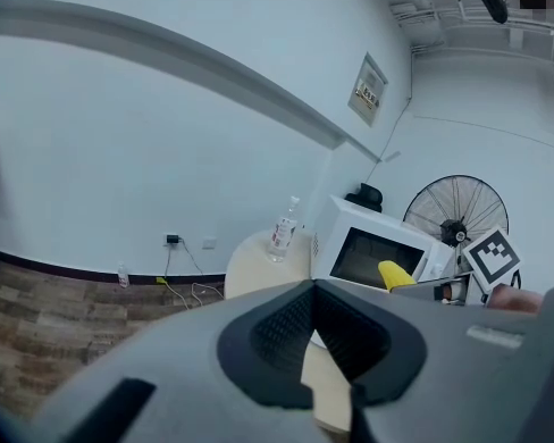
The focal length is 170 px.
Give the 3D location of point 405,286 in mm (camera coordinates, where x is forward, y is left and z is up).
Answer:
(212, -190, -107)

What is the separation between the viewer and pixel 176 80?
688mm

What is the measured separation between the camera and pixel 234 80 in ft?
2.687

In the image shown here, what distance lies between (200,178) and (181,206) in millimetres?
207

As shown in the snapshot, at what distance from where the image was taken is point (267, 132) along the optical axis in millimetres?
1070

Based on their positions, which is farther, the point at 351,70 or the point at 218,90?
the point at 351,70

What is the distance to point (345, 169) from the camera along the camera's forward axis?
4.805ft

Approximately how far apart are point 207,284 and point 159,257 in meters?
0.426

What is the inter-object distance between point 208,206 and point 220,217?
12.2 cm

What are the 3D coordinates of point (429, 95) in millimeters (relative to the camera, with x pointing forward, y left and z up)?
(1120, -1659, 1376)

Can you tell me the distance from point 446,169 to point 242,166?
1.837m

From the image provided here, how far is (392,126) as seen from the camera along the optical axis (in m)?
1.453

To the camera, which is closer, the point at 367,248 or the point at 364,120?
the point at 367,248

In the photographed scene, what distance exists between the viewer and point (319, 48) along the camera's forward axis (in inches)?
29.84

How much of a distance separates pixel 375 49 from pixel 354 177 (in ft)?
4.171

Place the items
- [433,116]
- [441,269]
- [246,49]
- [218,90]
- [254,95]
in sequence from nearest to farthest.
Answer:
1. [441,269]
2. [246,49]
3. [218,90]
4. [254,95]
5. [433,116]

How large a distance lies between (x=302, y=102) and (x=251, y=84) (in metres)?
0.344

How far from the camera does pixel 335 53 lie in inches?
32.13

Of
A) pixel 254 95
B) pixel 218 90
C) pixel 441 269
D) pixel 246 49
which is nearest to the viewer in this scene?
pixel 441 269

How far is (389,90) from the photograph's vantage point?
119.5 centimetres

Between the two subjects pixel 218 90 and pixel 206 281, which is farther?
pixel 206 281

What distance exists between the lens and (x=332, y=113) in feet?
3.422

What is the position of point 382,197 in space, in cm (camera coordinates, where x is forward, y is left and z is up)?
(158.9, -111.0, 24.2)
